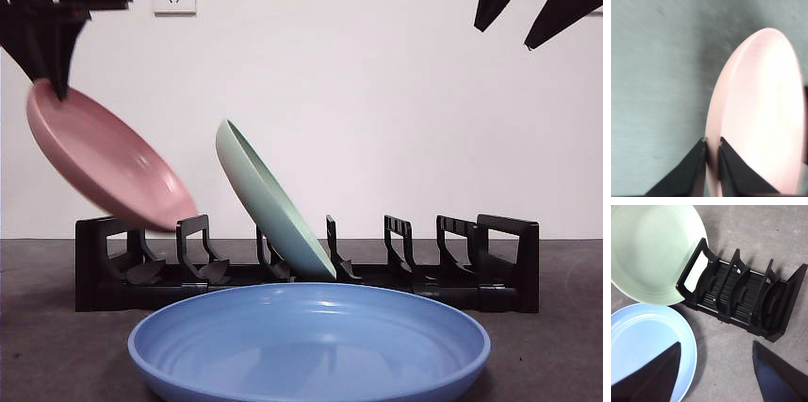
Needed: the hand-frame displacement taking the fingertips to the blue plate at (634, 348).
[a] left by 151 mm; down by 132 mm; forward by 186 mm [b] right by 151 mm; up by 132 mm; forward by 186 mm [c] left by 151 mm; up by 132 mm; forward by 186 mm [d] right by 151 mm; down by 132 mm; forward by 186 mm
[a] left by 151 mm; down by 132 mm; forward by 186 mm

